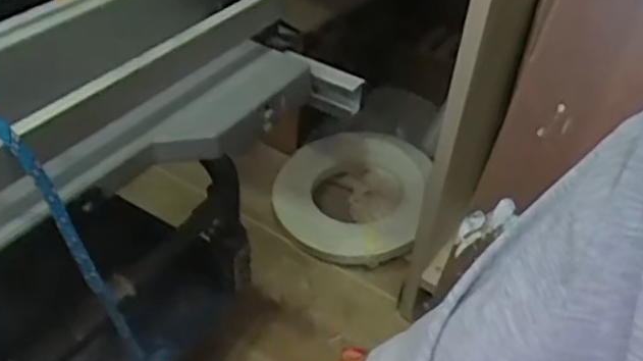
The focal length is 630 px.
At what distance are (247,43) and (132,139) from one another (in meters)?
0.154

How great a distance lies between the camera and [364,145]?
118.0 cm

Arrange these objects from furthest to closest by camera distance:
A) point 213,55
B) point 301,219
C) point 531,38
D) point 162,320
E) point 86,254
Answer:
point 301,219, point 531,38, point 162,320, point 213,55, point 86,254

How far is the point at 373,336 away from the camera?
908mm

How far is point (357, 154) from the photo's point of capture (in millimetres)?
1179

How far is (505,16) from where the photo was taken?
70.5 centimetres

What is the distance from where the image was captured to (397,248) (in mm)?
1008

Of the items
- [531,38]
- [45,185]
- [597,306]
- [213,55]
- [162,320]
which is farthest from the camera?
[531,38]

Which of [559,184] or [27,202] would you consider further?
[27,202]

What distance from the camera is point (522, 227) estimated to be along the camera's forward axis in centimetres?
32.0

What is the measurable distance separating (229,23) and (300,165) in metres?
0.633

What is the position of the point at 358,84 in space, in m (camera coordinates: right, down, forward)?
(0.035, -0.091, 0.601)

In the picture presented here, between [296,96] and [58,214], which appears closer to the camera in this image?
[58,214]

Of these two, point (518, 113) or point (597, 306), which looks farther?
point (518, 113)

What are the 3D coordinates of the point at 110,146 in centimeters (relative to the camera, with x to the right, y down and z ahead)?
(-16.0, -2.6, 47.9)

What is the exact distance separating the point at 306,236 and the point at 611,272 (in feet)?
2.514

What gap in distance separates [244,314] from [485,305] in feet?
1.999

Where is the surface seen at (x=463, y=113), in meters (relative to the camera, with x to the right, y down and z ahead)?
(0.162, -0.076, 0.727)

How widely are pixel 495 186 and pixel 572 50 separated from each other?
0.150 metres

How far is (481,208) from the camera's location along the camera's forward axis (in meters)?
0.641

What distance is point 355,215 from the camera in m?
1.083

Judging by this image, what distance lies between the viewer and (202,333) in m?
0.807

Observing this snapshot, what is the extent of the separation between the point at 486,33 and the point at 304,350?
1.606 feet
